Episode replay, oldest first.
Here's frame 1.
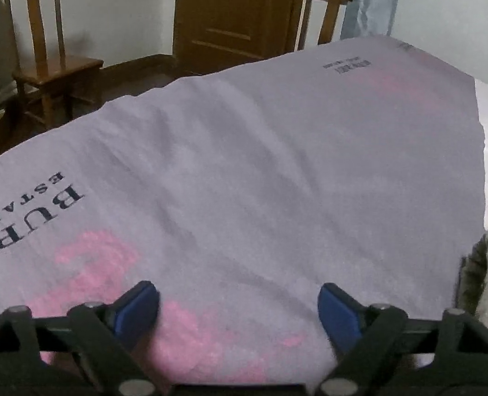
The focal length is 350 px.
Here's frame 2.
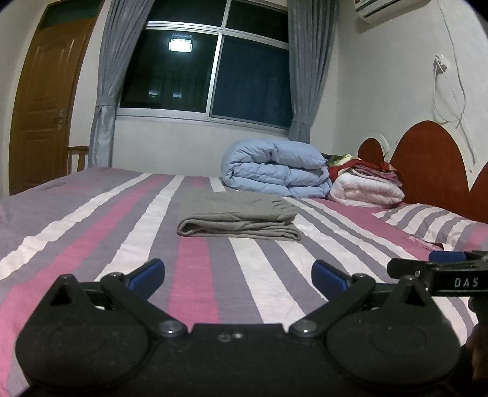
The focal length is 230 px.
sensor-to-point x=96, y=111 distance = 1438 millimeters
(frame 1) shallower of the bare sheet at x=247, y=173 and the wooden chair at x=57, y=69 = the bare sheet
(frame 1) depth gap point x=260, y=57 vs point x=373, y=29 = 455 millimeters
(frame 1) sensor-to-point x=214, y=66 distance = 1937 millimeters
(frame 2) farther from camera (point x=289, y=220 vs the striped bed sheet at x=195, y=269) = point x=289, y=220
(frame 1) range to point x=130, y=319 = 108 millimeters
